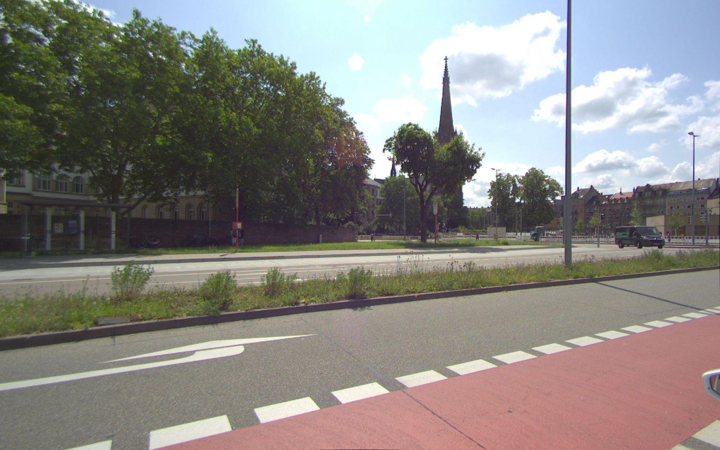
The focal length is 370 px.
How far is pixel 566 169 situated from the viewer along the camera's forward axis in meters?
12.1

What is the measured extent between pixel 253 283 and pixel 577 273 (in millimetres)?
9055

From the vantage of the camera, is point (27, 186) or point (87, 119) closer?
point (87, 119)

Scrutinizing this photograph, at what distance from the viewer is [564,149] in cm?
1216

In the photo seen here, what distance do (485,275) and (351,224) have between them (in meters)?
50.3

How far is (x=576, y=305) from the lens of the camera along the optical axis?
7.15m

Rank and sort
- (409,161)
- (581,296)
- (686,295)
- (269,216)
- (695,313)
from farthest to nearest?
(269,216) > (409,161) > (686,295) > (581,296) > (695,313)

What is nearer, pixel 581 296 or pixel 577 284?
pixel 581 296

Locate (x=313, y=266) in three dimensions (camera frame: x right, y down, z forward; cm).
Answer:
(-200, 150, 1503)

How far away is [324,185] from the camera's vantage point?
41.4 meters

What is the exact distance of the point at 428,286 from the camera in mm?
8107

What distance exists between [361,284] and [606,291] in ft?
19.6

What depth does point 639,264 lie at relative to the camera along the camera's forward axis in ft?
43.2

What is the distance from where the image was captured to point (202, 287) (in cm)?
650

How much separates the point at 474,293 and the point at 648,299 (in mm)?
3556

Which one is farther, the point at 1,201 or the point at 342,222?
the point at 342,222

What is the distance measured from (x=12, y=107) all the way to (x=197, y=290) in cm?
1878

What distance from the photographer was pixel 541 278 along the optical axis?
384 inches

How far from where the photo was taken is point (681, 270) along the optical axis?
13048 millimetres

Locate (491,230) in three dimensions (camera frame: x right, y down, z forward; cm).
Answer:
(2703, 50, 7751)

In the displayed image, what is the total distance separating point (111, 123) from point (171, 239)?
11.0 meters

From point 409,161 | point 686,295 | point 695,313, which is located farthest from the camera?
point 409,161

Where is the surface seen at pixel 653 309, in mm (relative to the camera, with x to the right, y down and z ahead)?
(5407, 1469, 6862)
